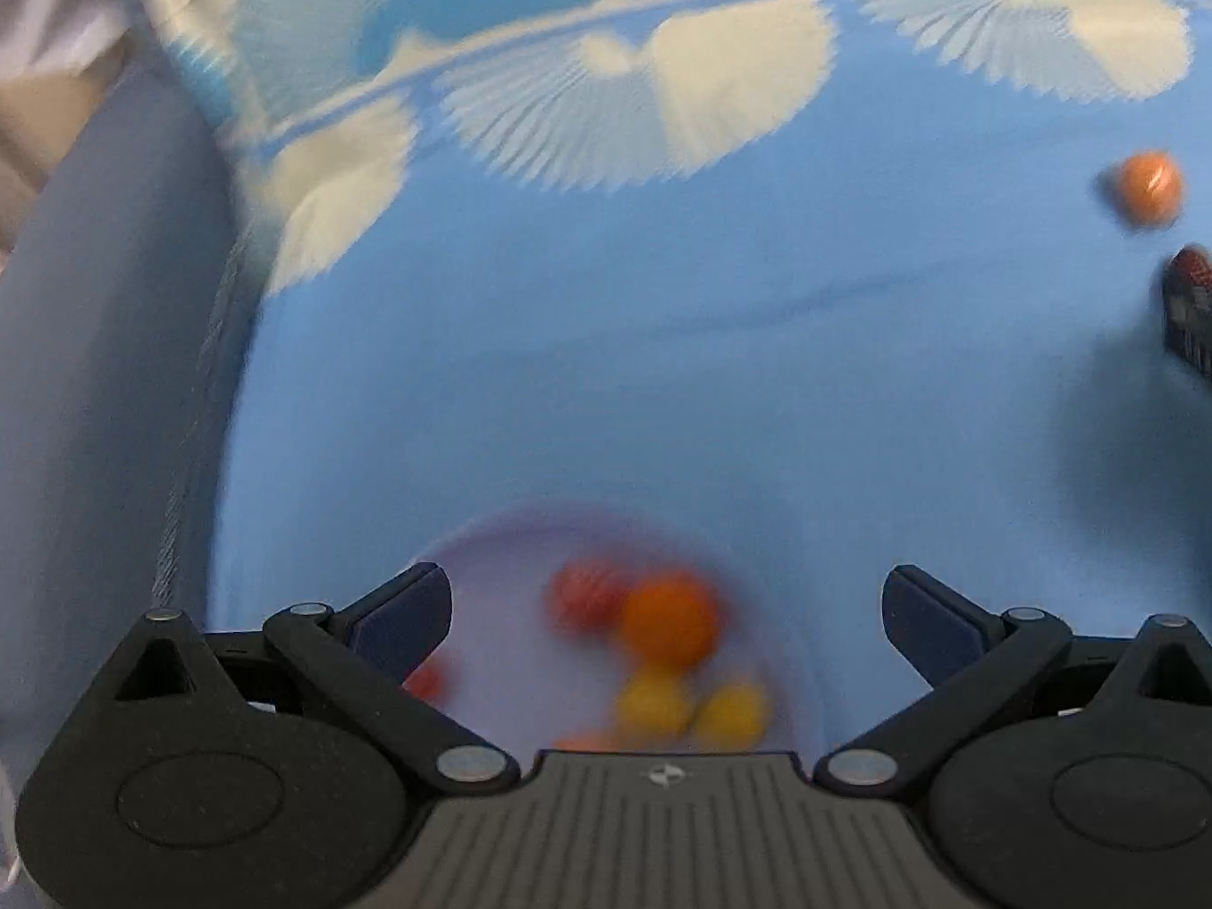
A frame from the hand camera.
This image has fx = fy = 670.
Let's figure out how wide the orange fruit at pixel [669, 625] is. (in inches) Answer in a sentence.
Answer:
To grasp the orange fruit at pixel [669, 625], the gripper must open about 1.4 inches.
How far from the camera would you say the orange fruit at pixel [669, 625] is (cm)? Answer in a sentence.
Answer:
Measured from the camera, the orange fruit at pixel [669, 625] is 22.7 centimetres away.
